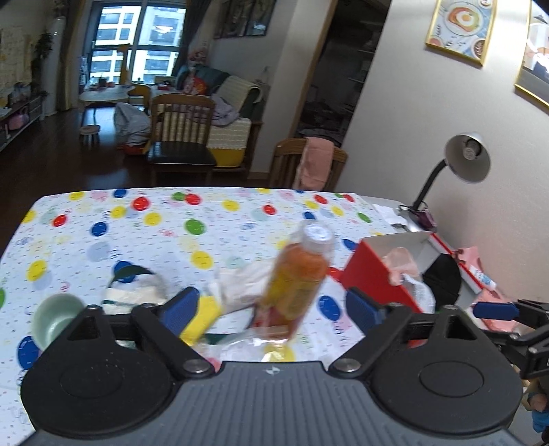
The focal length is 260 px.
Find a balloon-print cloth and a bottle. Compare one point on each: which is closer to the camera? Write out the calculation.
Balloon-print cloth: pixel (69, 243), depth ≈ 36.0 cm
Bottle: pixel (302, 265), depth ≈ 26.9 cm
Depths: 26.9 < 36.0
Closer to the camera: bottle
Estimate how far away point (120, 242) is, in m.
0.407
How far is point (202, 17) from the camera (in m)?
3.071
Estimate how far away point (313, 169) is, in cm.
121.4
